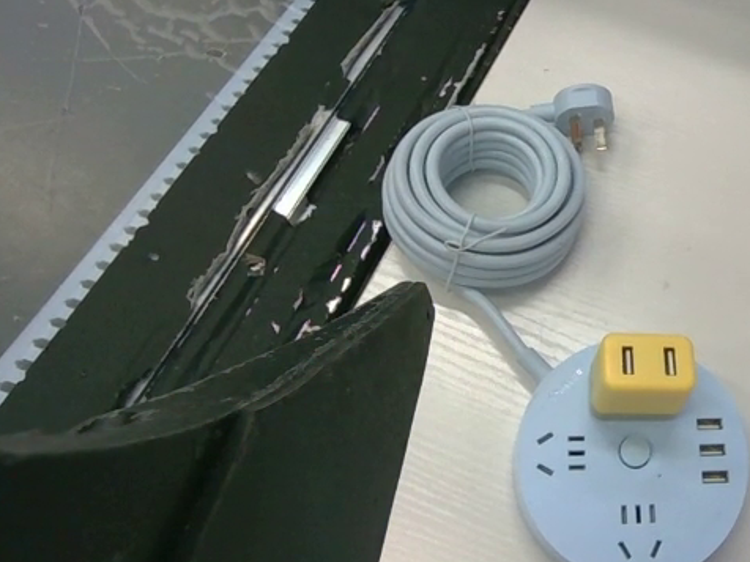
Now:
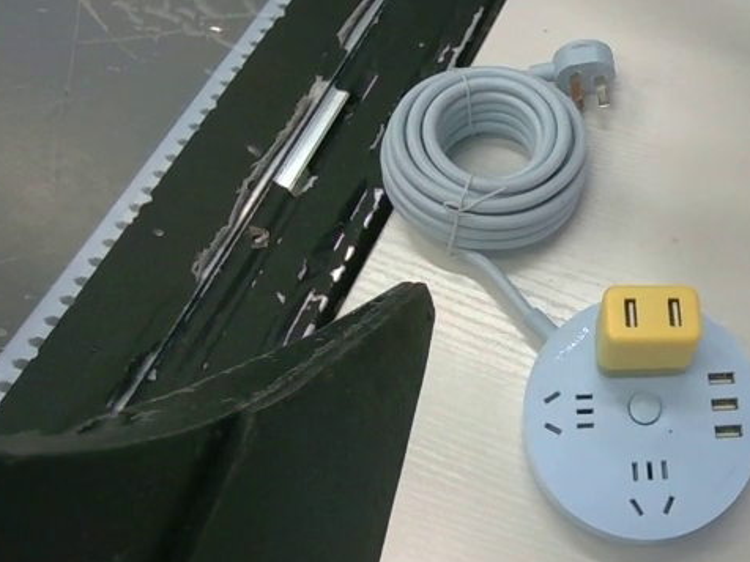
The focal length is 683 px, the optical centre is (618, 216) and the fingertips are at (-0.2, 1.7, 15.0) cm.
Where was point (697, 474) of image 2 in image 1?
[684, 519]
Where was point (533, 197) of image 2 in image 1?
[532, 238]
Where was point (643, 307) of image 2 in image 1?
[639, 355]
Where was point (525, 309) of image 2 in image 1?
[519, 348]
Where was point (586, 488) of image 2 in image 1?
[575, 530]
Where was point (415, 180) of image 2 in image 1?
[416, 216]
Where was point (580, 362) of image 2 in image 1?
[573, 404]
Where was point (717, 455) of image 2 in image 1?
[704, 500]
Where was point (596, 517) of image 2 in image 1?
[584, 559]
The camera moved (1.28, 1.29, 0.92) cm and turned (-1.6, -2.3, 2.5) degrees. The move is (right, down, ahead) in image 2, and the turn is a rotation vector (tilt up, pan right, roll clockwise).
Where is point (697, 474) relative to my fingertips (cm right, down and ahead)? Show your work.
In image 1: (684, 519)
Lens distortion: small
Corrected for the turn = (684, 519) rotated by (1.6, 2.3, -2.5) degrees = (724, 494)
Shift in x = 724 − 697 = 27 px
Pixels from centre = 724 − 618 = 106 px
Depth = (focal length × move right − pixels from centre × move ahead) ÷ shift = (683 × 1.28 − 106 × 0.92) ÷ 27 = (874.24 − 97.52) ÷ 27 = 776.72 ÷ 27 = 28.8 cm
Right of the camera = (x − centre x) × depth ÷ focal length = (697 − 618) × 28.8 ÷ 683 = 3.3 cm
Down from the camera = (y − centre y) × depth ÷ focal length = (474 − 216) × 28.8 ÷ 683 = 10.9 cm
From the fingertips = (right, down, depth) − fingertips = (3.3, 10.9, 28.8) − (-0.2, 1.7, 15.0) = (3.5, 9.2, 13.8) cm
Between the fingers? no
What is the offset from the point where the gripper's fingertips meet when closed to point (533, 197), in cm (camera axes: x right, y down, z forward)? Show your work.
In image 1: (532, 238)
Lens distortion: small
Corrected for the turn = (532, 238) rotated by (1.6, 2.3, -2.5) degrees = (560, 222)
Shift in x = 560 − 533 = 27 px
Pixels from centre = 560 − 618 = -58 px
Depth = (focal length × move right − pixels from centre × move ahead) ÷ shift = (683 × 1.28 − (-58) × 0.92) ÷ 27 = (874.24 − (-53.36)) ÷ 27 = 927.6 ÷ 27 = 34.4 cm
Right of the camera = (x − centre x) × depth ÷ focal length = (533 − 618) × 34.4 ÷ 683 = -4.3 cm
Down from the camera = (y − centre y) × depth ÷ focal length = (197 − 216) × 34.4 ÷ 683 = -1.0 cm
From the fingertips = (right, down, depth) − fingertips = (-4.3, -1.0, 34.4) − (-0.2, 1.7, 15.0) = (-4.1, -2.7, 19.4) cm
Between the fingers? no
